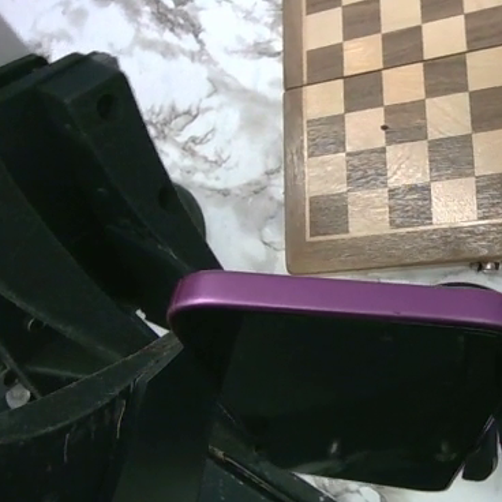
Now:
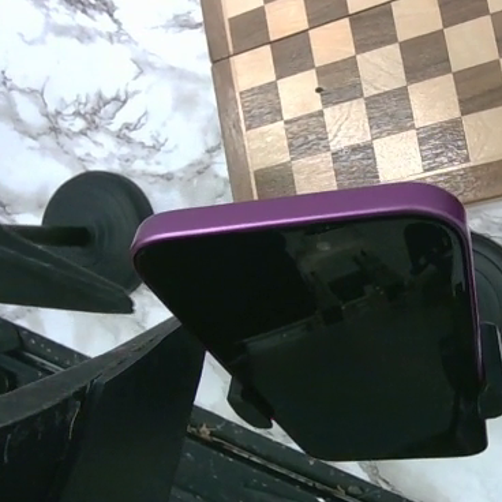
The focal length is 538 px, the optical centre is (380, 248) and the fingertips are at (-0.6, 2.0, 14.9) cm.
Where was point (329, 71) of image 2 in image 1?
[396, 111]
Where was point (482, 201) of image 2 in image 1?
out of view
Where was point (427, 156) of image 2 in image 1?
[483, 204]
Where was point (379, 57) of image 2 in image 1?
[448, 104]
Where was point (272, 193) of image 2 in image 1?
[323, 220]
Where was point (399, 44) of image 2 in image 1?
[468, 93]
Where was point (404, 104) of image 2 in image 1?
[466, 151]
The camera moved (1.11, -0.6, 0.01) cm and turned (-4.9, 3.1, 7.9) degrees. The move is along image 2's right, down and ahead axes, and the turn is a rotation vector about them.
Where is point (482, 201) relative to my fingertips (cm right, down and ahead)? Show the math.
In image 1: out of view, so can't triangulate
Depth ≈ 34.5 cm
Right of the camera = (x - centre x) × depth / focal length = (482 - 380) × 34.5 / 538 = 6.5 cm
Down from the camera = (y - centre y) × depth / focal length = (201 - 248) × 34.5 / 538 = -3.0 cm
From the fingertips = (right, down, depth) - fingertips = (6.5, -3.0, 34.5) - (-0.6, 2.0, 14.9) = (7.1, -5.0, 19.6) cm
Is that point where the fingertips would close? no
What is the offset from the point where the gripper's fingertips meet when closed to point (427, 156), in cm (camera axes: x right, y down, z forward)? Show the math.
In image 1: (483, 204)
Lens distortion: small
Without the rotation = (483, 204) rotated by (4.9, -3.1, -7.9) degrees = (444, 146)
Shift in x = 444 - 427 = 17 px
Pixels from centre = 444 - 380 = 64 px
Depth = (focal length × move right - pixels from centre × move ahead) / shift = (538 × 1.11 - 64 × 0.01) / 17 = (597.18 - 0.64) / 17 = 596.54 / 17 = 35.1 cm
Right of the camera = (x - centre x) × depth / focal length = (427 - 380) × 35.1 / 538 = 3.1 cm
Down from the camera = (y - centre y) × depth / focal length = (156 - 248) × 35.1 / 538 = -6.0 cm
From the fingertips = (right, down, depth) - fingertips = (3.1, -6.0, 35.1) - (-0.6, 2.0, 14.9) = (3.7, -8.0, 20.2) cm
Is that point where the fingertips would close? no
